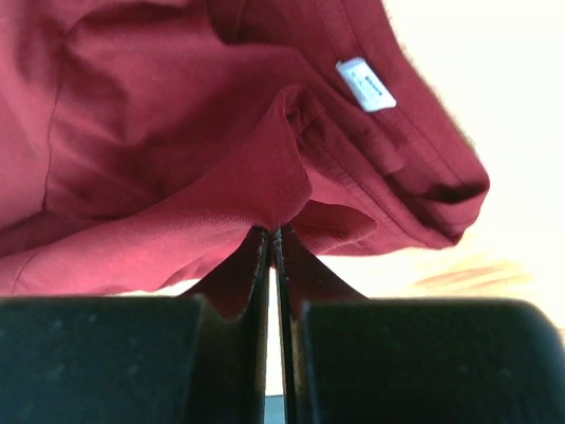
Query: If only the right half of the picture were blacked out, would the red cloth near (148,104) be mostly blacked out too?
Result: no
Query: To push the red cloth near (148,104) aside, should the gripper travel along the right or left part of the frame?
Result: left
